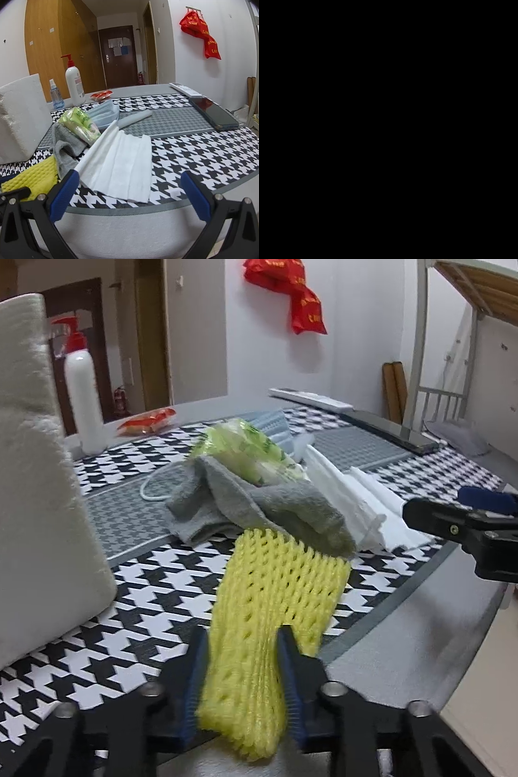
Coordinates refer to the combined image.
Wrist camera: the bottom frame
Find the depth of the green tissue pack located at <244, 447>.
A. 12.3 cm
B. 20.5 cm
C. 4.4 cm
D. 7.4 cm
B.
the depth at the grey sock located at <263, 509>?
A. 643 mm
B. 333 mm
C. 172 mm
C.
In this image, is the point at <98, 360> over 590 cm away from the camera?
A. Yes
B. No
B.
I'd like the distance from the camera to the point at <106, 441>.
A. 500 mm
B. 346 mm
B.
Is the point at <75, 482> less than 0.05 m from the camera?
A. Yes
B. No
B.
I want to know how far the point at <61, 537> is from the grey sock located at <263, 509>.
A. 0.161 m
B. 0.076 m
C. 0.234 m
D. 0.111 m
D.
